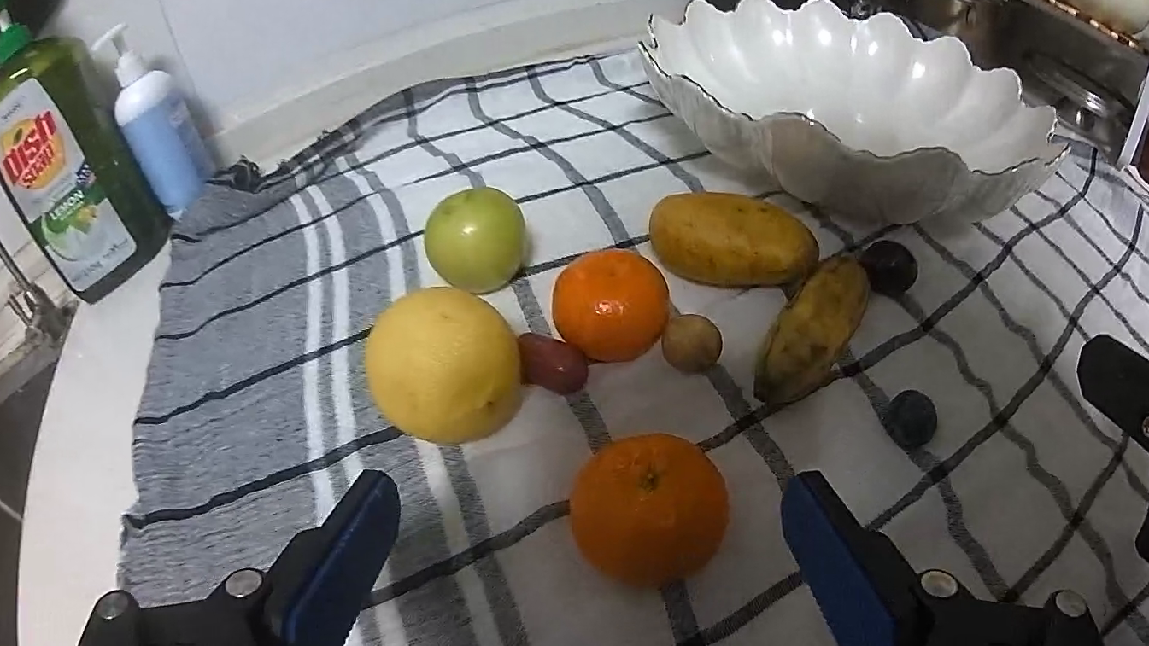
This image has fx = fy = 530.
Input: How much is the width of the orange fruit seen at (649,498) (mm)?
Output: 46mm
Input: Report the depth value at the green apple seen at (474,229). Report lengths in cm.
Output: 22.2cm
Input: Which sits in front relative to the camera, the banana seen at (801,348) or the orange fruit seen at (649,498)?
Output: The orange fruit
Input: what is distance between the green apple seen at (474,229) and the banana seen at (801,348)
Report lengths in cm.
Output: 14.3cm
